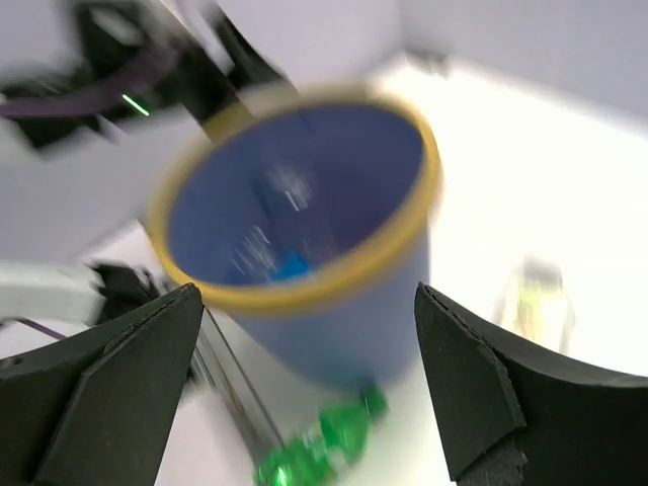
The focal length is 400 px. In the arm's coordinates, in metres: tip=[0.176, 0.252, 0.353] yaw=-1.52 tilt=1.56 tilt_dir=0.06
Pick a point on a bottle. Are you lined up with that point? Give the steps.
Bottle: pixel (318, 455)
Spot straight below the gripper: (410, 463)
Offset right in the picture ≈ -0.087 m
Offset up in the picture ≈ 0.003 m
Picture right, in the arm's axes = (cos(yaw), sin(yaw)) = (cos(-1.52), sin(-1.52)) = (0.051, -0.999)
Picture up, in the arm's axes = (-sin(yaw), cos(yaw)) = (0.999, 0.051)
Move = offset right × picture right + offset up × picture up = -0.087 × (0.051, -0.999) + 0.003 × (0.999, 0.051) = (-0.001, 0.087) m
Target = tip + move = (0.176, 0.252) + (-0.001, 0.087) = (0.175, 0.339) m
Distance to move = √((-0.001)² + 0.087²) = 0.087 m
Lined up (within 0.02 m)? 0.087 ≥ 0.02, so no
